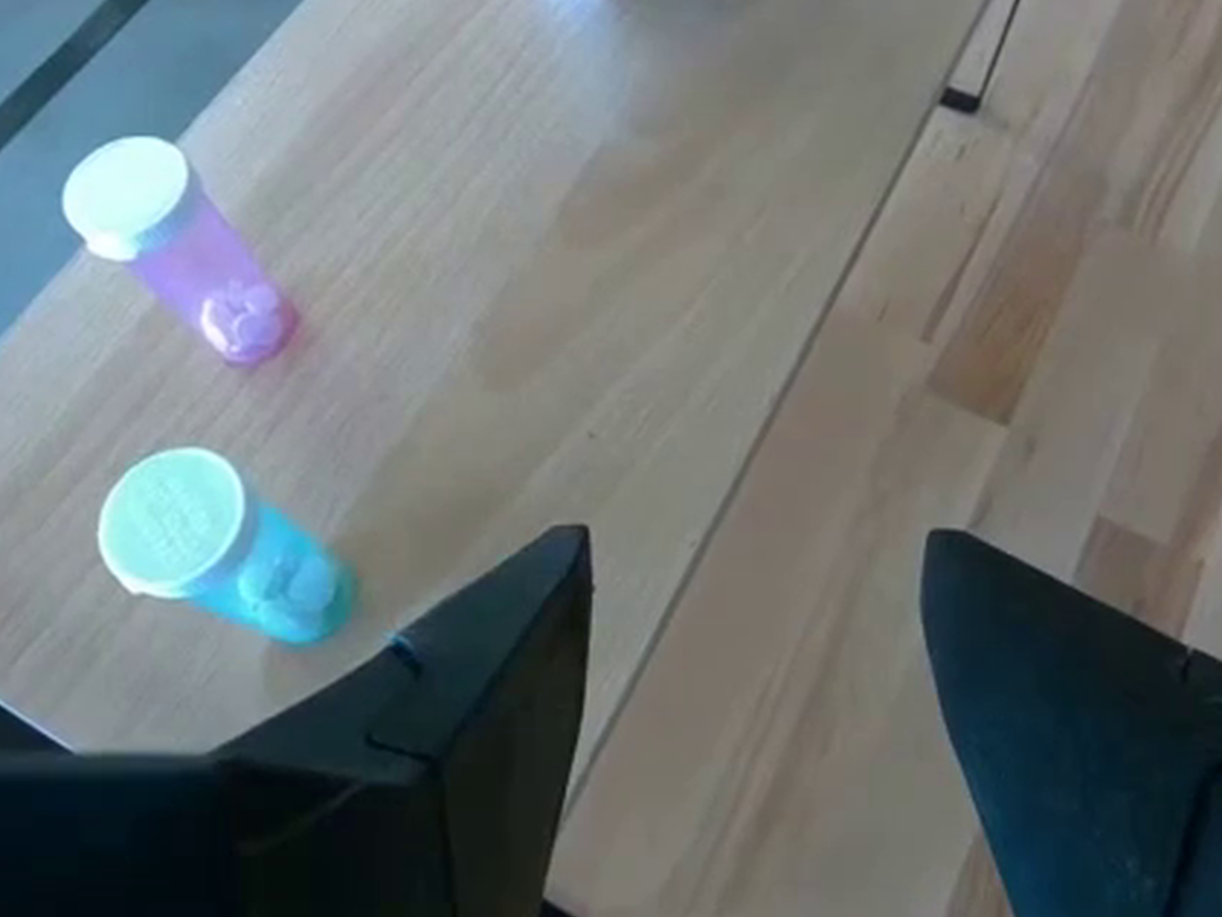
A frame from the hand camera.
Q1. Is the pink bottle at (143, 216) more than 4 centimetres in width? Return a boolean.
A1. false

Q2. Ranking the translucent bluish bottle at (201, 547) and the pink bottle at (143, 216) by distance from the camera, which comes out farther?
A2. I'd go with the pink bottle.

Q3. The pink bottle at (143, 216) — how long is it? [cm]
A3. Around 6.4 centimetres long.

